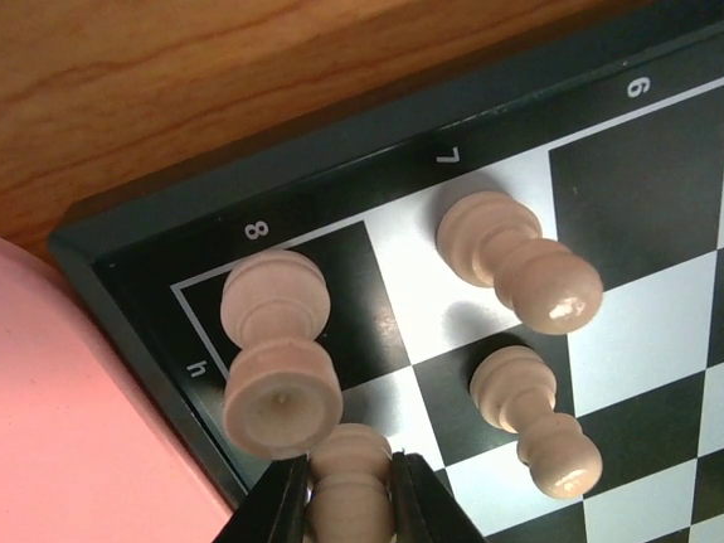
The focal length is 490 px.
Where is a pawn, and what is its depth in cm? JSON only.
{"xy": [511, 387], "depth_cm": 9.1}
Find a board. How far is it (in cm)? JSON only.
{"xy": [626, 158], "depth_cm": 8.2}
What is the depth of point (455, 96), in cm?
7.3
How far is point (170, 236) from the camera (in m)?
0.075
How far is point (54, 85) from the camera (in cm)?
7.6
